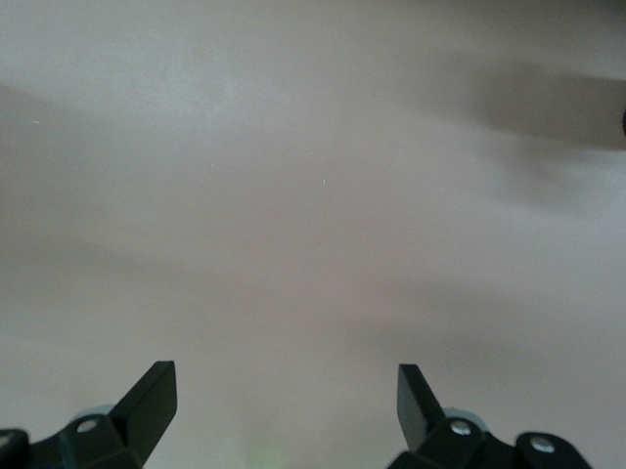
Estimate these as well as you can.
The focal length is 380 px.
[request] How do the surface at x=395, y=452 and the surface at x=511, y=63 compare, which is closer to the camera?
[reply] The surface at x=511, y=63.
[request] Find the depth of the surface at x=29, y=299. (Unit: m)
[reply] 0.631 metres.
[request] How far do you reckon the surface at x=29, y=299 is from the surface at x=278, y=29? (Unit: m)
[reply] 0.596 metres.
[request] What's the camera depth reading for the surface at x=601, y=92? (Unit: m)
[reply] 0.543 metres.
